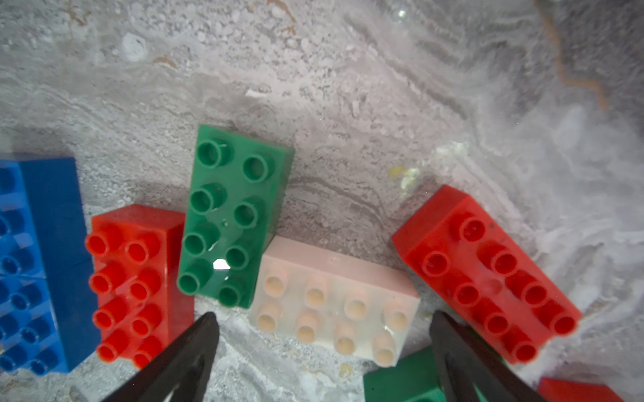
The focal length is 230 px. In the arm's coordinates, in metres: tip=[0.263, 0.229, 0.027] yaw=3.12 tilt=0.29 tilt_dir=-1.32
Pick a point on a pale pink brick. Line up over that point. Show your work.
Pale pink brick: pixel (334, 298)
Going straight down, the gripper lands at: (323, 325)
Gap right in the picture: about 0.005 m
Gap up in the picture: about 0.014 m
Picture right, in the arm's axes = (cos(yaw), sin(yaw)) = (cos(3.12), sin(3.12)) = (-1.000, 0.022)
Picture up, in the arm's axes = (-sin(yaw), cos(yaw)) = (-0.022, -1.000)
Move = gap right * picture right + gap up * picture up = 0.005 * (-1.000, 0.022) + 0.014 * (-0.022, -1.000) = (-0.005, -0.014) m
Target = tip + move = (0.263, 0.229) + (-0.005, -0.014) = (0.258, 0.215) m
Distance to move = sqrt((-0.005)^2 + (-0.014)^2) = 0.015 m
Lined up already (within 0.02 m)? 0.015 < 0.02, so yes
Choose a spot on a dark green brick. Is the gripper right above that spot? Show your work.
Dark green brick: pixel (237, 215)
Going straight down, the gripper lands at: (323, 325)
Gap right in the picture: about -0.030 m
Gap up in the picture: about 0.045 m
Picture right, in the arm's axes = (cos(yaw), sin(yaw)) = (cos(3.12), sin(3.12)) = (-1.000, 0.022)
Picture up, in the arm's axes = (-sin(yaw), cos(yaw)) = (-0.022, -1.000)
Move = gap right * picture right + gap up * picture up = -0.030 * (-1.000, 0.022) + 0.045 * (-0.022, -1.000) = (0.029, -0.046) m
Target = tip + move = (0.263, 0.229) + (0.029, -0.046) = (0.292, 0.183) m
Distance to move = sqrt(0.029^2 + (-0.046)^2) = 0.054 m
Lined up (within 0.02 m)? 0.054 >= 0.02, so no
